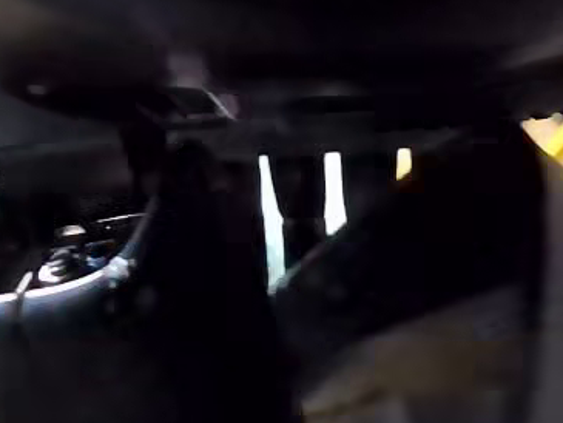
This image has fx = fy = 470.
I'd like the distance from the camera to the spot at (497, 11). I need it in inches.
approx. 2.1 inches
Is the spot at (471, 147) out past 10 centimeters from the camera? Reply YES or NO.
NO
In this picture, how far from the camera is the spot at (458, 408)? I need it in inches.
approx. 4.3 inches
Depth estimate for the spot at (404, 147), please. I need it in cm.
approx. 8.4 centimeters
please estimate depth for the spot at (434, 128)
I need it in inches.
approx. 2.9 inches
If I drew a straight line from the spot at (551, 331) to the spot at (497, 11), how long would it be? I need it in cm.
approx. 7.8 centimeters
